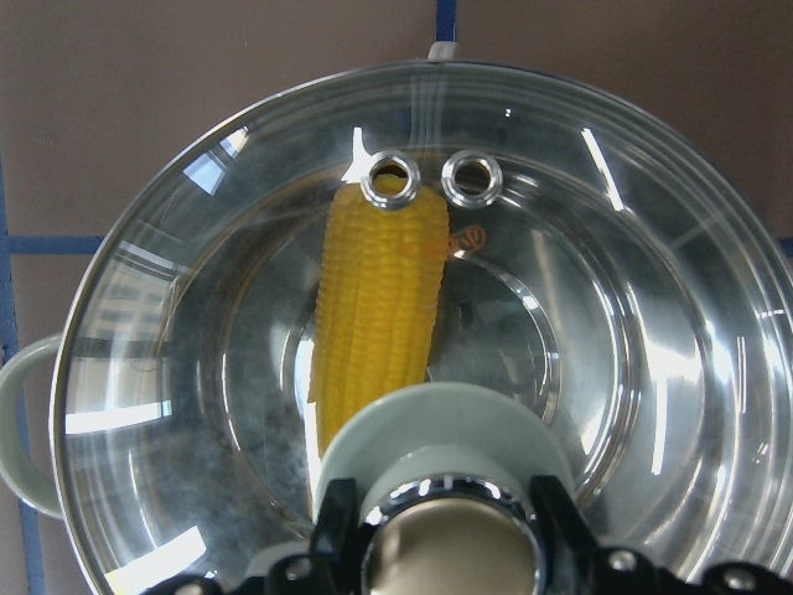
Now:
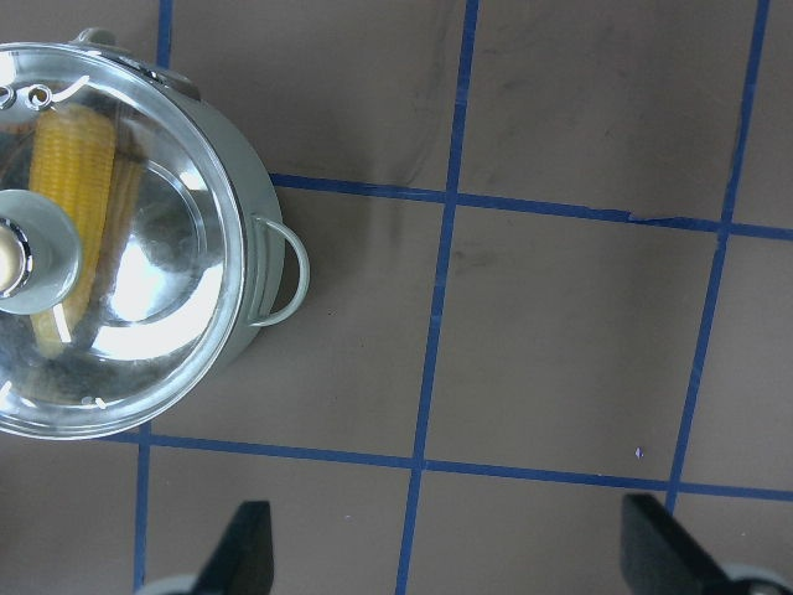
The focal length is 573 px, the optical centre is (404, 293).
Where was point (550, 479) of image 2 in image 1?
out of view
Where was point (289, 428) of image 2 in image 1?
out of view
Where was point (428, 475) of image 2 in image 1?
out of view
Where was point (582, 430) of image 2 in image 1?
out of view
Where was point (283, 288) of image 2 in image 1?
hidden
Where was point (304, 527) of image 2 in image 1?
out of view
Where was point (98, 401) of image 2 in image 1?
out of view
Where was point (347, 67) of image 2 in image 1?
[727, 71]
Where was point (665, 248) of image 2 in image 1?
out of view
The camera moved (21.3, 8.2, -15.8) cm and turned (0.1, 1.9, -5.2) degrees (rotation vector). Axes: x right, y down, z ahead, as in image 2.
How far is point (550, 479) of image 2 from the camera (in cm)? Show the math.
Same point in image 1: out of view, so can't triangulate
Estimated depth ≈ 52.1 cm
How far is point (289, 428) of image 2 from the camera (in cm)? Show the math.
Same point in image 1: out of view, so can't triangulate
Estimated depth ≈ 50.7 cm
